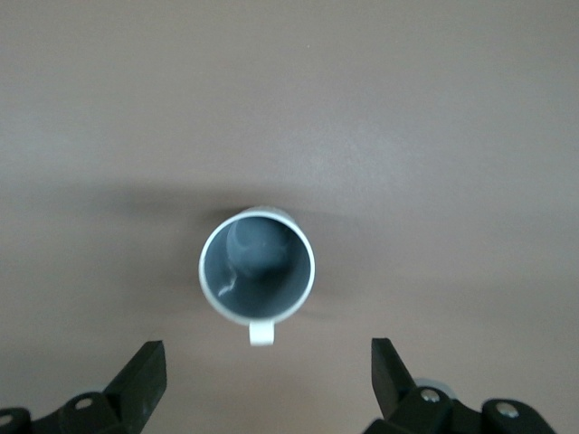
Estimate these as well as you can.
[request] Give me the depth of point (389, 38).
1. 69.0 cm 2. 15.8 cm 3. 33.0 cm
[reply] 3. 33.0 cm
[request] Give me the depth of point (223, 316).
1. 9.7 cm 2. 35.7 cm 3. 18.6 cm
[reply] 2. 35.7 cm
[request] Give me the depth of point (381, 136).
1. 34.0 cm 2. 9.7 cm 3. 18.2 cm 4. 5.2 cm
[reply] 1. 34.0 cm
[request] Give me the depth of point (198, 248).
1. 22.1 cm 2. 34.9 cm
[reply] 2. 34.9 cm
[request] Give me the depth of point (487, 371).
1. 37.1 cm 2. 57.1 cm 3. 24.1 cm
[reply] 1. 37.1 cm
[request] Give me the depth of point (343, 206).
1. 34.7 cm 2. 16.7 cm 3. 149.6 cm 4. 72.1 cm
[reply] 1. 34.7 cm
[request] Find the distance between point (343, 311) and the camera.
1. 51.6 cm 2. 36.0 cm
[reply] 2. 36.0 cm
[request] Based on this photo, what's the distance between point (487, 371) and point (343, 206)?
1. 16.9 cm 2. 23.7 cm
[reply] 2. 23.7 cm
